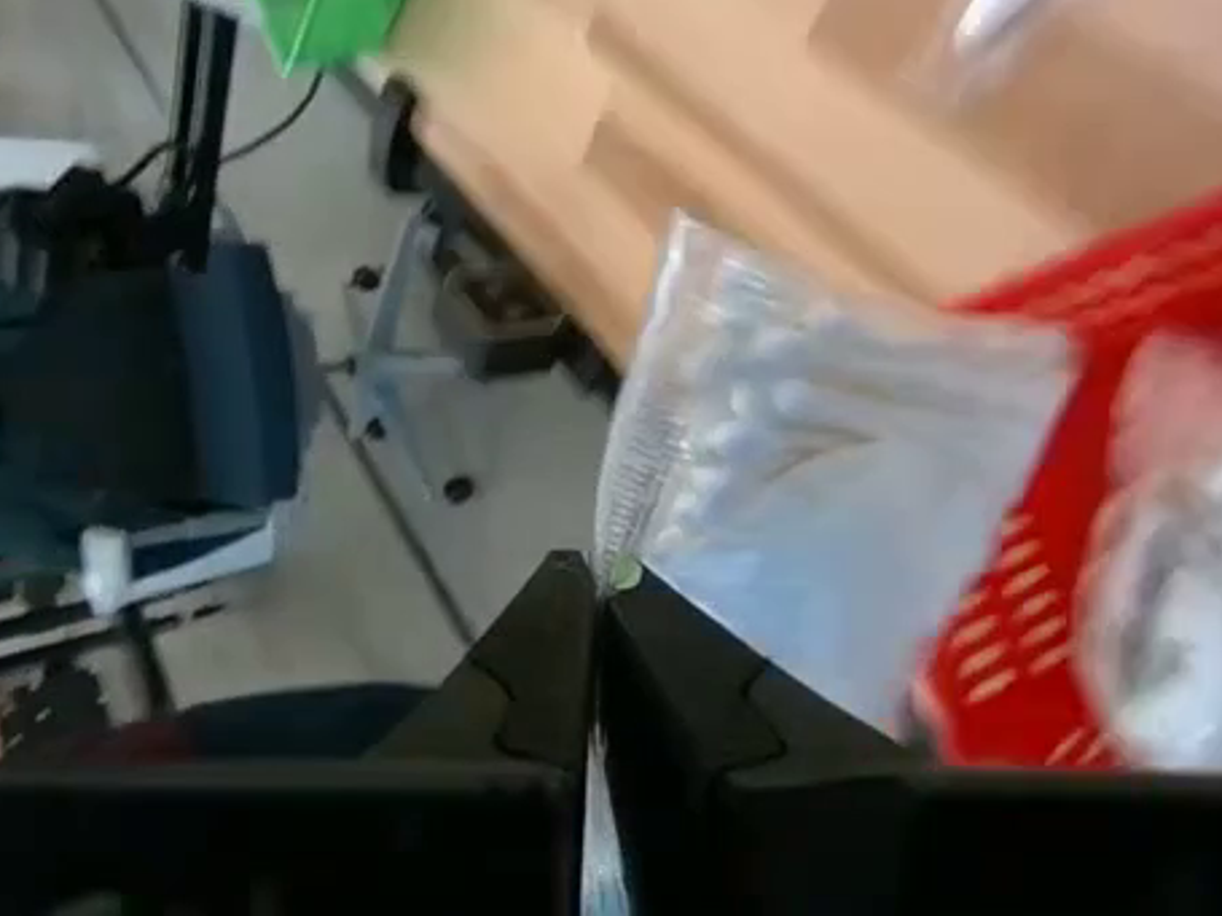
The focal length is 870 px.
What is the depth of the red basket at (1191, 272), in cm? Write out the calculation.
Real span ≈ 13.1 cm
Edge pixels: (939, 745), (1200, 206)
Span in the image = √((1200 − 939)² + (745 − 206)²) = 599 px
Depth = focal length × real span / span in the image = 870 × 13.1 / 599 = 19.0 cm
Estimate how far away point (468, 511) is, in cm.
202.7
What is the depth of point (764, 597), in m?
0.123
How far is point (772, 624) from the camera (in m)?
0.123
